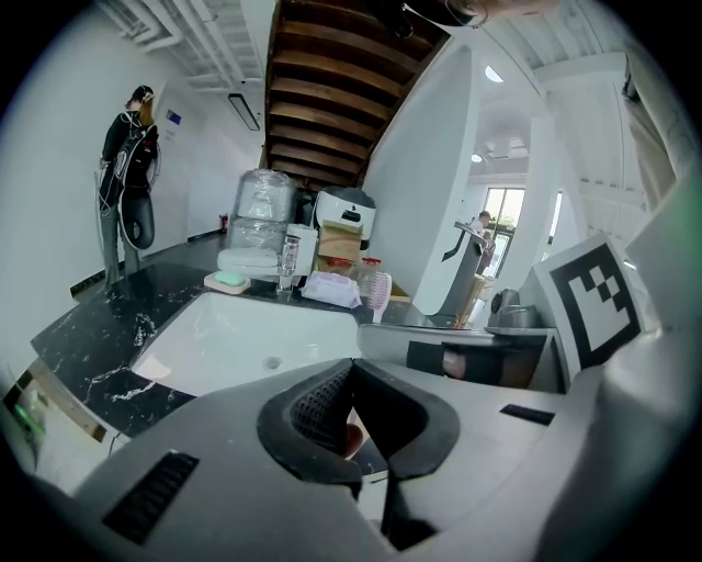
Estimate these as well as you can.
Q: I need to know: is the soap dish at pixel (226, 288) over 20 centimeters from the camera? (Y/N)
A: Y
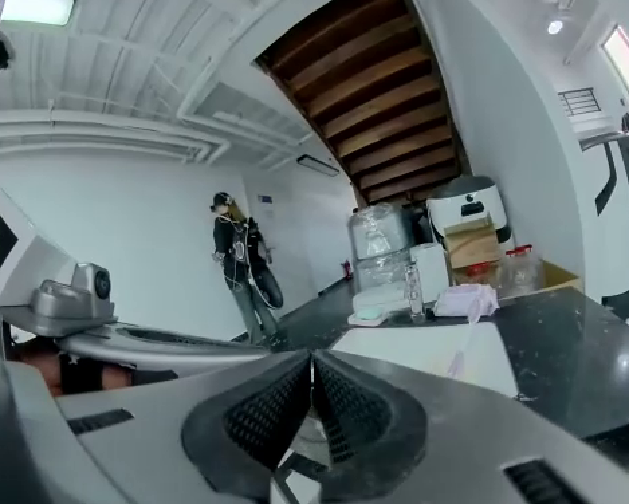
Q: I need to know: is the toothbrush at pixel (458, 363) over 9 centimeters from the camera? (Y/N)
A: Y
